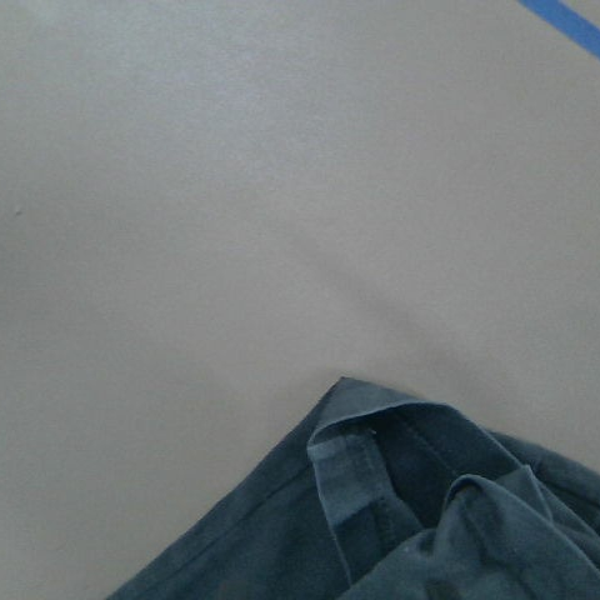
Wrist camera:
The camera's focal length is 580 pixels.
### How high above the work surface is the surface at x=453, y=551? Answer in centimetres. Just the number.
4.2

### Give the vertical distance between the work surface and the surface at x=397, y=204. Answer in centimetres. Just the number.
0.0

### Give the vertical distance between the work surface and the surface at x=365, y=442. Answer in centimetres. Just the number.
1.7

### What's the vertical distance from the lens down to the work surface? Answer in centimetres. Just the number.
25.2

